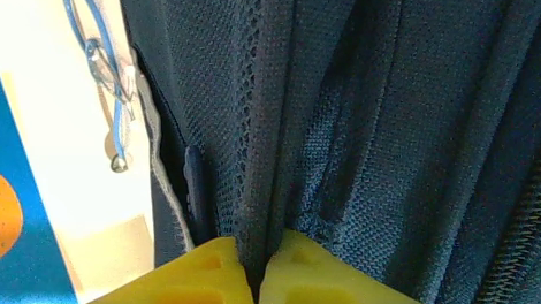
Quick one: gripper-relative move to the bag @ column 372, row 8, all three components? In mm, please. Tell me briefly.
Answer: Approximately 25 mm right, 46 mm up and 27 mm forward.
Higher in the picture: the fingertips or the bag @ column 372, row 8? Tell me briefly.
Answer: In the picture, the bag @ column 372, row 8 appears higher than the fingertips.
